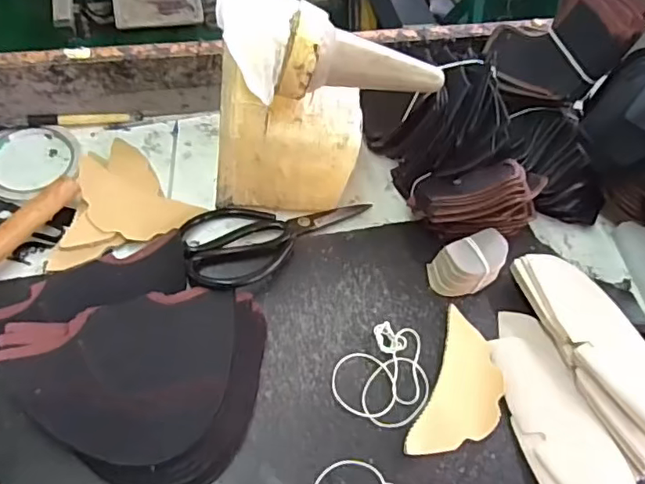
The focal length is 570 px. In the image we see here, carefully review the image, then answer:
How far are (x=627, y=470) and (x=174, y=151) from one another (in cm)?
49.0

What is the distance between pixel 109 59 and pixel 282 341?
1.007 feet

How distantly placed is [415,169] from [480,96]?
0.086 m

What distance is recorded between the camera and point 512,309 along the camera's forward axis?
52.3 cm

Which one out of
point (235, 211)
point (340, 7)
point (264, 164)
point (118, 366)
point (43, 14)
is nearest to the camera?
point (118, 366)

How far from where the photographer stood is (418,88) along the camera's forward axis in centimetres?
46.6

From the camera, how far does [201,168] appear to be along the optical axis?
1.886 feet

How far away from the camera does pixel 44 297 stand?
18.63 inches

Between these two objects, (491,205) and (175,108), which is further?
(175,108)

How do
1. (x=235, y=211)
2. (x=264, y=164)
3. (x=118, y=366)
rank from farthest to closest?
1. (x=235, y=211)
2. (x=264, y=164)
3. (x=118, y=366)

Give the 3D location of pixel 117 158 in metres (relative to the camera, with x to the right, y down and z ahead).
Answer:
(-0.205, -0.083, 0.562)

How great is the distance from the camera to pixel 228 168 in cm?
49.7

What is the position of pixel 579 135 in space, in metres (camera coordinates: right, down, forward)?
(0.253, -0.105, 0.565)

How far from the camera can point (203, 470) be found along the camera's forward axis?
0.422m

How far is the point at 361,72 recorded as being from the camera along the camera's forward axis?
1.461ft

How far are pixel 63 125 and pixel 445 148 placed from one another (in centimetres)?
37.6

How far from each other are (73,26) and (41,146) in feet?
3.552

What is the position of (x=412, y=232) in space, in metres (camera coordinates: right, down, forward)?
(0.088, -0.009, 0.558)

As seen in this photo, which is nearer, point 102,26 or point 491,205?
point 491,205

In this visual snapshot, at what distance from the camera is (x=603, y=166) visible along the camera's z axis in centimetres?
53.7

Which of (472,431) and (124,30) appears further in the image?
(124,30)

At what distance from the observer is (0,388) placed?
424 millimetres

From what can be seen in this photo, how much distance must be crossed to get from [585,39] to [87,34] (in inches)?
52.34
